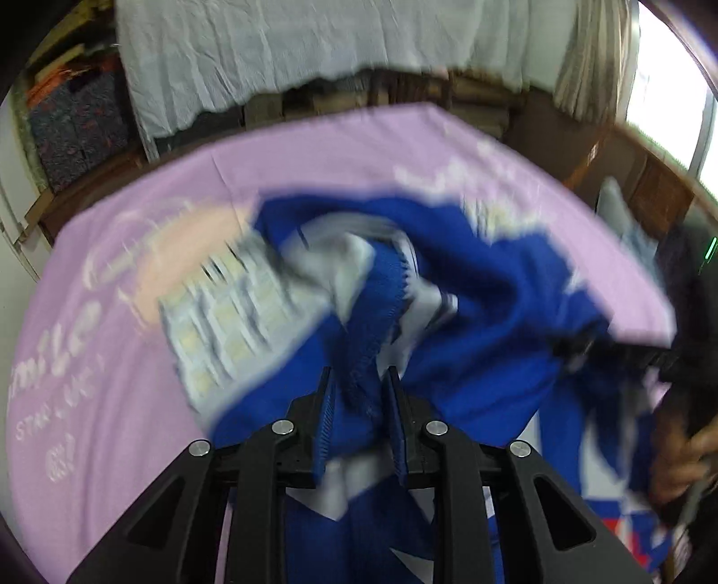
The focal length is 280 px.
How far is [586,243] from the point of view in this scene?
283 mm

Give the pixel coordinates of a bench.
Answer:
(134, 449)

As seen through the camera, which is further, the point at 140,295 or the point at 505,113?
the point at 505,113

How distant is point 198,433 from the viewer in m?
0.135

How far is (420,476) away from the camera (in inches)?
2.46

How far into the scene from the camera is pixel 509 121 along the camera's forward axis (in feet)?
3.851

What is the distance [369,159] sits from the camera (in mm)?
361

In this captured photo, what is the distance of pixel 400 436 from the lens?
0.076 metres

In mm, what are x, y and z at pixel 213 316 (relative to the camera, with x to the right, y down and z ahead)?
(-101, 7, 172)

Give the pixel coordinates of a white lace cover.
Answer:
[314, 54]

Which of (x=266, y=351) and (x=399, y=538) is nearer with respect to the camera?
(x=399, y=538)

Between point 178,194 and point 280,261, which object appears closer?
point 280,261

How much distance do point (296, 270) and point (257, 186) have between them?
0.640 feet

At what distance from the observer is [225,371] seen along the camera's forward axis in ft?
0.501

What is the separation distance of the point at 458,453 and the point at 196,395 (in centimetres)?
14.7

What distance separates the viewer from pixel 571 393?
0.150m

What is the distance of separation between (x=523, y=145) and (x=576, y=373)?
5.315 ft

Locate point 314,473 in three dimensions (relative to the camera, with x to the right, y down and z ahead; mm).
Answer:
(-12, 44, 63)

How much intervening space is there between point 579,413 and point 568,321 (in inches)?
3.12
